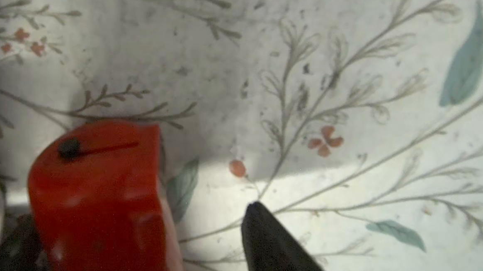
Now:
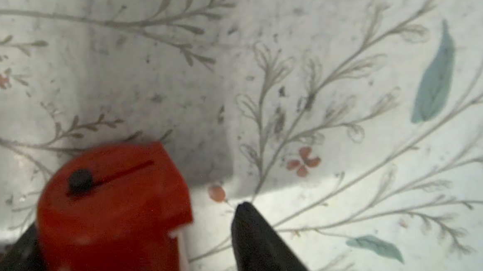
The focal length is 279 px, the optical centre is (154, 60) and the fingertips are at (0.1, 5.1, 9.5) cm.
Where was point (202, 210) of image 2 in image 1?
[222, 184]
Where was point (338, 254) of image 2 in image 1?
[357, 237]
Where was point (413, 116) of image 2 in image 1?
[441, 100]
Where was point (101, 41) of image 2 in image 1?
[132, 13]
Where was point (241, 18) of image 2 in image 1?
out of view
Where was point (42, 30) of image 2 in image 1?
[77, 0]
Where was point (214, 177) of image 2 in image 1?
[235, 151]
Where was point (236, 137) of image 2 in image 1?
[259, 113]
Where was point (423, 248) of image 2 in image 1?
[447, 237]
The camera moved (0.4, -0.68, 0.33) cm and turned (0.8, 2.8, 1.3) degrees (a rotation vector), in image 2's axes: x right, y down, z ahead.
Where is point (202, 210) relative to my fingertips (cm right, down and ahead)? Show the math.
In image 1: (222, 184)
Lens distortion: small
Without the rotation = (222, 184) rotated by (-0.8, -2.8, -1.3) degrees = (211, 186)
Disparity in y = 186 − 210 = -24 px
Pixels from centre = 186 − 60 = 126 px
Depth = (focal length × move down − pixels from centre × move ahead) ÷ disparity = (279 × (-0.68) − 126 × 0.33) ÷ (-24) = (-189.72 − 41.58) ÷ (-24) = -231.3 ÷ (-24) = 9.6 cm
Right of the camera ≈ 1.7 cm
Down from the camera ≈ 4.9 cm
From the fingertips = (right, down, depth) − fingertips = (1.7, 4.9, 9.6) − (0.1, 5.1, 9.5) = (1.6, -0.2, 0.1) cm
Between the fingers? yes
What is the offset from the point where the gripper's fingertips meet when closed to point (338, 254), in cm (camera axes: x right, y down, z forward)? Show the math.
In image 1: (357, 237)
Lens distortion: small
Without the rotation = (357, 237) rotated by (-0.8, -2.8, -1.3) degrees = (342, 232)
Disparity in y = 232 − 254 = -22 px
Pixels from centre = 232 − 60 = 172 px
Depth = (focal length × move down − pixels from centre × move ahead) ÷ disparity = (279 × (-0.68) − 172 × 0.33) ÷ (-22) = (-189.72 − 56.76) ÷ (-22) = -246.48 ÷ (-22) = 11.2 cm
Right of the camera ≈ 7.4 cm
Down from the camera ≈ 7.3 cm
From the fingertips = (right, down, depth) − fingertips = (7.4, 7.3, 11.2) − (0.1, 5.1, 9.5) = (7.3, 2.2, 1.7) cm
Between the fingers? no
